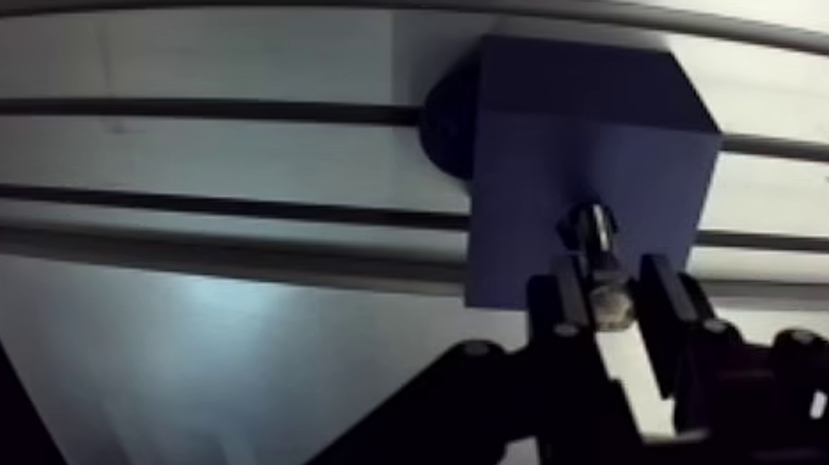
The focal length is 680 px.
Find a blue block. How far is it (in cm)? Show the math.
Position in the image: (531, 178)
Edge pixels: (464, 183), (712, 119)
Apparent size = sqrt((712 - 464)^2 + (183 - 119)^2) = 256 px
Actual size ≈ 8.0 cm
Depth = focal length * actual size / apparent size = 680 * 8.0 / 256 = 21.2 cm
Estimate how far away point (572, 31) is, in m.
0.250
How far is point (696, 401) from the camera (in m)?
0.127
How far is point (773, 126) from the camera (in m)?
0.271
